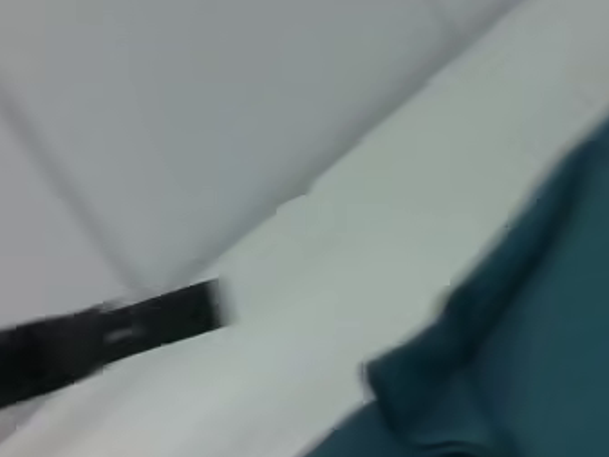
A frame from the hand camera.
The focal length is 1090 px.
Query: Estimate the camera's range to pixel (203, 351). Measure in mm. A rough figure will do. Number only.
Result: 755
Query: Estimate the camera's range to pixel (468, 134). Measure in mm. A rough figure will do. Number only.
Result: 822
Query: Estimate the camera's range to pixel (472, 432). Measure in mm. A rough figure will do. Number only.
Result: 471
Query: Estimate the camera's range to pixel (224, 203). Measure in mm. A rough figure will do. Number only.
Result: 935
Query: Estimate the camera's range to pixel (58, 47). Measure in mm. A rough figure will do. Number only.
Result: 855
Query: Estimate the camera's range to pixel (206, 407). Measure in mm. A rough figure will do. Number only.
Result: 677
